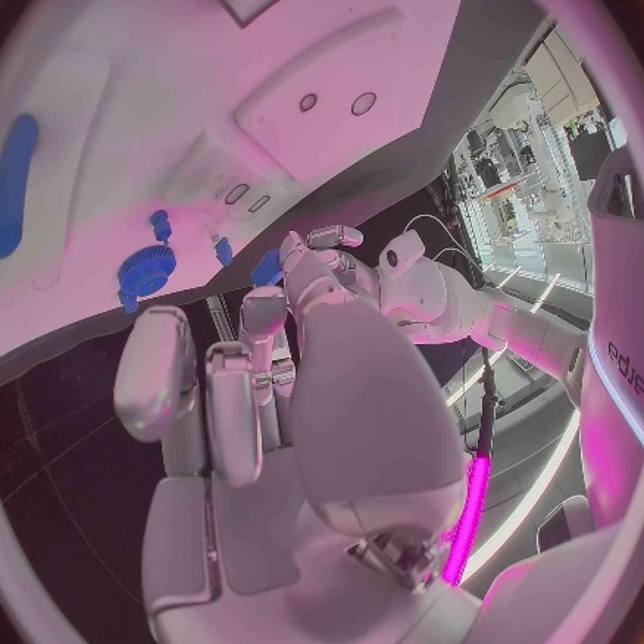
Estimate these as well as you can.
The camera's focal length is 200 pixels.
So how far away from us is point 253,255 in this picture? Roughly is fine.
35 cm
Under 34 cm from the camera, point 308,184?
yep
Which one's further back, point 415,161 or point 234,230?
point 415,161
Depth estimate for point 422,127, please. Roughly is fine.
19 cm
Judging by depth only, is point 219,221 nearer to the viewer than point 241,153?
nope
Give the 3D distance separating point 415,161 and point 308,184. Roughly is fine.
23 cm
